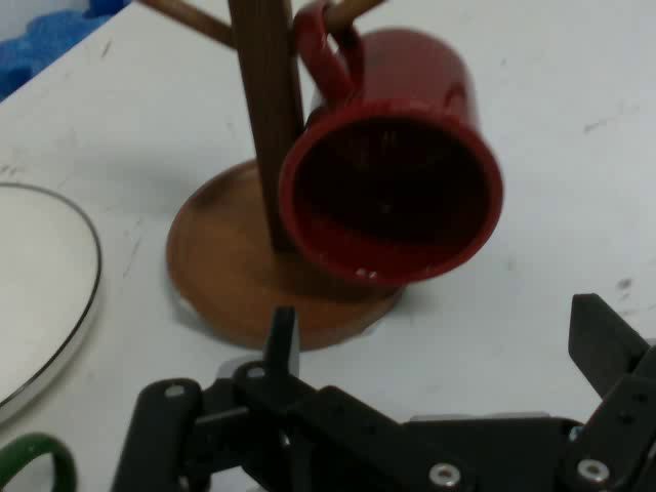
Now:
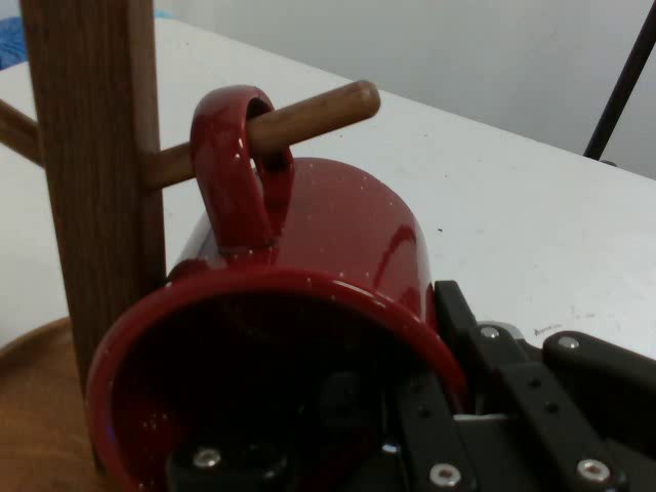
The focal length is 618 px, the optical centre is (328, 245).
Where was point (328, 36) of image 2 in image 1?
out of view
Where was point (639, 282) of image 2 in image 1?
out of view
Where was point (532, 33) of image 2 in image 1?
out of view
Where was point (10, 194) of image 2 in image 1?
[170, 97]
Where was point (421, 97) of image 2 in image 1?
out of view
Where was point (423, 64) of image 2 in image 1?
out of view
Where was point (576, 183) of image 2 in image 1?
out of view
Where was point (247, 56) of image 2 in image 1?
out of view
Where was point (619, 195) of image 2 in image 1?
out of view
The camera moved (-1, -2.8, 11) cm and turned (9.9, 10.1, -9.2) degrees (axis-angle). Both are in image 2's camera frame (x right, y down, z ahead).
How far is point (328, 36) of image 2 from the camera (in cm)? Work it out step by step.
In image 1: out of view, so can't triangulate
Depth ≈ 97.8 cm
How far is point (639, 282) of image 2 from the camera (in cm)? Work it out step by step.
In image 1: out of view, so can't triangulate
Depth ≈ 42.5 cm
